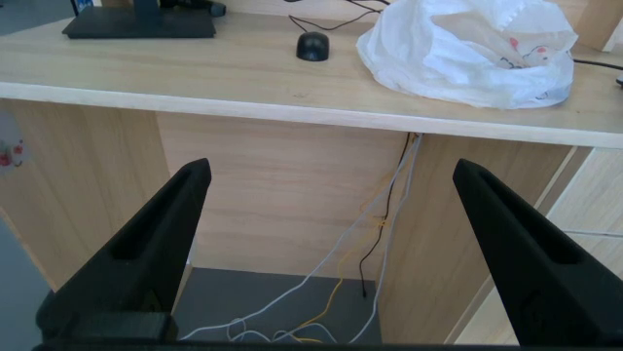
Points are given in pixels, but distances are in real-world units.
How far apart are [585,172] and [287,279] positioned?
1116mm

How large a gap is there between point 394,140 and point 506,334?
0.551 meters

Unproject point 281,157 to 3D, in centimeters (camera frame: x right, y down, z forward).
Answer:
(-8.8, -8.1, 100.9)

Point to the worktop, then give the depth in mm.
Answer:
[243, 93], 355 mm

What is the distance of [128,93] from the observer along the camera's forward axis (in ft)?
1.117

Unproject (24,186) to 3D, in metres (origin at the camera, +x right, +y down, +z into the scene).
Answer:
(-0.495, 0.006, 0.545)

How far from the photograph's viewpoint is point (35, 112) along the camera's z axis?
551 millimetres

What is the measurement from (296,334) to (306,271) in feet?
0.844

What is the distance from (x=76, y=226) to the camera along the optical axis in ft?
2.176

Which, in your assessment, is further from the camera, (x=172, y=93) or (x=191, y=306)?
(x=191, y=306)

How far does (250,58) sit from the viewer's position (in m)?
0.445

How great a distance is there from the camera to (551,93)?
0.396 metres

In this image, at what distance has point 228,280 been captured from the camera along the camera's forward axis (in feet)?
4.345

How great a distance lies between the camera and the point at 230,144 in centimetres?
99.2

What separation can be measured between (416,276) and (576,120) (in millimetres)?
642

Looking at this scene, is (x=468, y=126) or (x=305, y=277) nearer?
(x=468, y=126)

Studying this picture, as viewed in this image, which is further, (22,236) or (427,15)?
(22,236)

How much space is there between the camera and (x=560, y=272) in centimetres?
8.0
